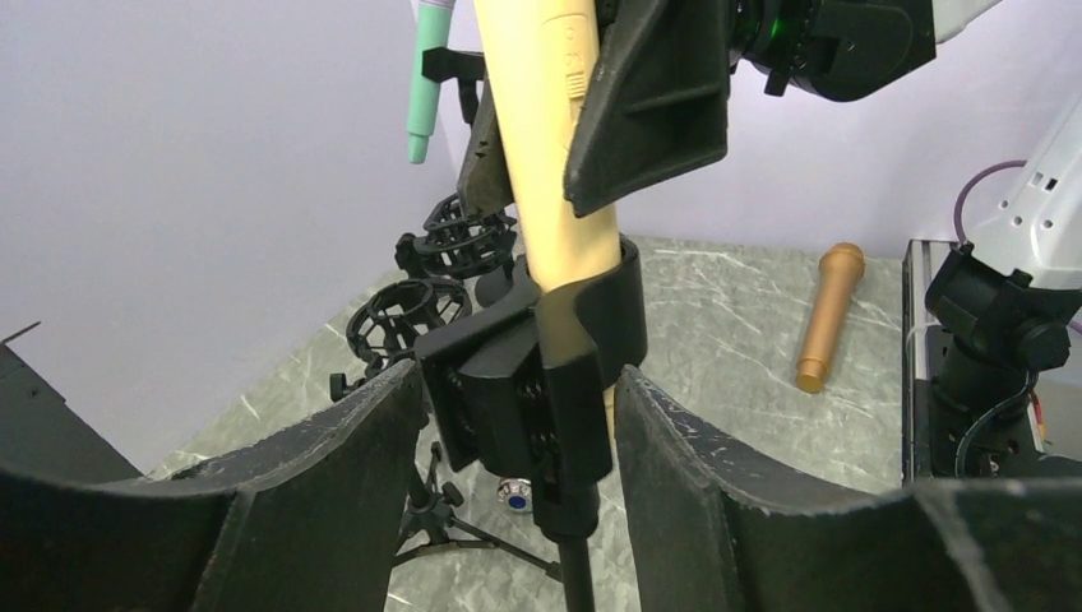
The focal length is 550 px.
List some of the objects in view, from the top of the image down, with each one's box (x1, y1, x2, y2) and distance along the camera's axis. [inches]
mint green tube: [407, 0, 454, 164], 22.6 in
black ring holder stand: [329, 196, 561, 580], 13.8 in
black plastic holder stand: [415, 237, 647, 612], 5.5 in
brown wooden cylinder: [795, 242, 865, 393], 25.0 in
black plastic holder stand: [394, 442, 561, 581], 16.5 in
small silver round object: [498, 478, 532, 513], 18.3 in

